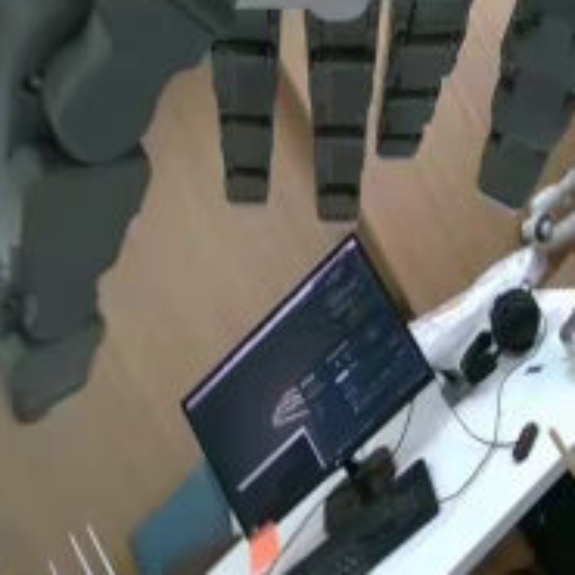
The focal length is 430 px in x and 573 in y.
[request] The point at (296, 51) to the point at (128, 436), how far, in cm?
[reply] 205.3
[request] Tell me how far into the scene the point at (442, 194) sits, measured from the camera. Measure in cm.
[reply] 249.2
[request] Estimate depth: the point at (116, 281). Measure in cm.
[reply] 274.1
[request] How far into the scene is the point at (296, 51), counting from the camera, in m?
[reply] 2.511
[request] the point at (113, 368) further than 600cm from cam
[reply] No
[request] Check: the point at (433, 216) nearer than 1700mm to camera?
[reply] No
